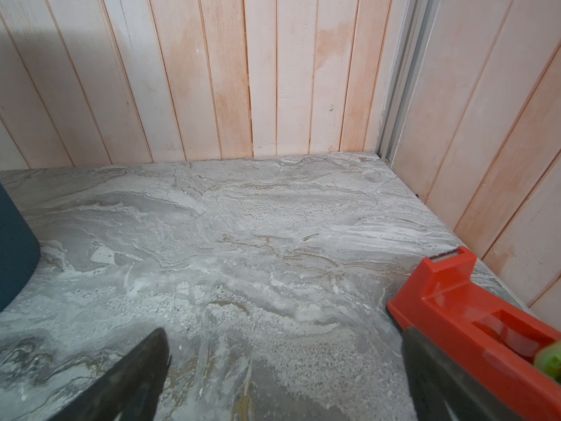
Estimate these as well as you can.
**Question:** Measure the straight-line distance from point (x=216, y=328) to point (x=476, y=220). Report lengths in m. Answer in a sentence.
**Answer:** The estimated distance from point (x=476, y=220) to point (x=216, y=328) is 0.366 meters.

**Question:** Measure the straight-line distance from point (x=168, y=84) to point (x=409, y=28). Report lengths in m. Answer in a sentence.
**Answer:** The estimated distance from point (x=409, y=28) to point (x=168, y=84) is 0.417 meters.

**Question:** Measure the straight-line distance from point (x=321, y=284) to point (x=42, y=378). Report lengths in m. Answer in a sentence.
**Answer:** The estimated distance from point (x=42, y=378) to point (x=321, y=284) is 0.229 meters.

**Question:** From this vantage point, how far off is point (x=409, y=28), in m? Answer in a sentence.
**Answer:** The camera sees point (x=409, y=28) at a depth of 0.380 meters.

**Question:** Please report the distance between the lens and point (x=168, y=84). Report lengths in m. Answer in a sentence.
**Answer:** From the lens, point (x=168, y=84) is about 0.412 meters away.

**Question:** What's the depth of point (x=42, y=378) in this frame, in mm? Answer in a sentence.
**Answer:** The camera sees point (x=42, y=378) at a depth of 178 millimeters.

